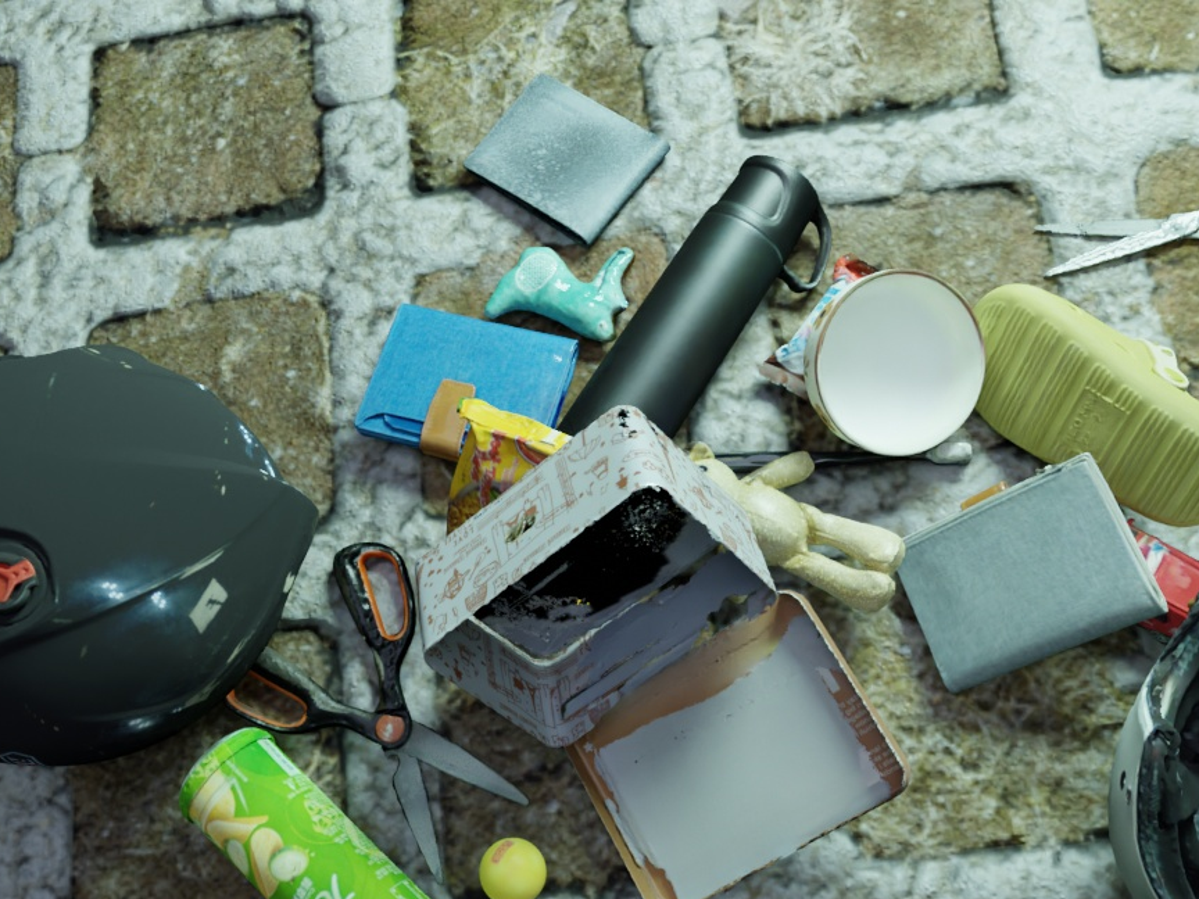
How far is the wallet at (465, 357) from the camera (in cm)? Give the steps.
Edges: (376, 365), (562, 406)
True size across the line of sight ≈ 13.0 cm
Size in the image = √((562 − 376)² + (406 − 365)²) = 190 px
Focal length ≈ 1270 px
Depth = focal length × true size ÷ size in the image = 1270 × 13.0 ÷ 190 = 86.9 cm
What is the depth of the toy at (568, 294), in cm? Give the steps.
Edges: (485, 304), (628, 304)
True size across the line of sight ≈ 9.9 cm
Size in the image = 628 − 485 = 143 px
Depth = focal length × true size ÷ size in the image = 1270 × 9.9 ÷ 143 = 87.9 cm
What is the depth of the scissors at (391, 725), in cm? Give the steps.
Edges: (226, 695), (444, 876)
True size across the line of sight ≈ 18.3 cm
Size in the image = √((444 − 226)² + (876 − 695)²) = 283 px
Depth = focal length × true size ÷ size in the image = 1270 × 18.3 ÷ 283 = 82.1 cm
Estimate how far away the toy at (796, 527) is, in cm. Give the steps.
Edges: (695, 444), (877, 610)
True size across the line of sight ≈ 15.3 cm
Size in the image = √((877 − 695)² + (610 − 444)²) = 246 px
Depth = focal length × true size ÷ size in the image = 1270 × 15.3 ÷ 246 = 79.0 cm
